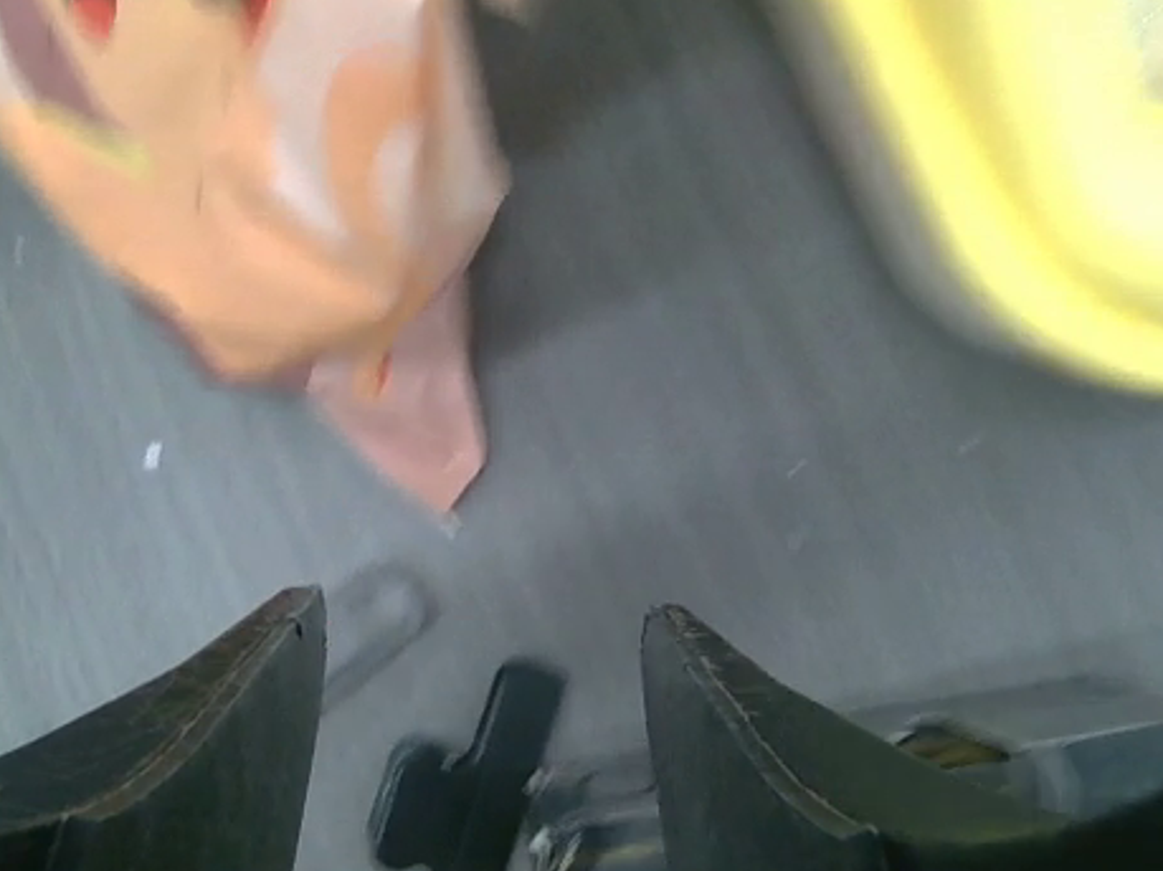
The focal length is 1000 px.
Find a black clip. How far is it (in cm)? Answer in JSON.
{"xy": [447, 814], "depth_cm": 29.7}
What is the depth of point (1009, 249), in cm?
23.2
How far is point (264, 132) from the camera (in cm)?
19.5
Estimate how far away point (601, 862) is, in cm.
26.0
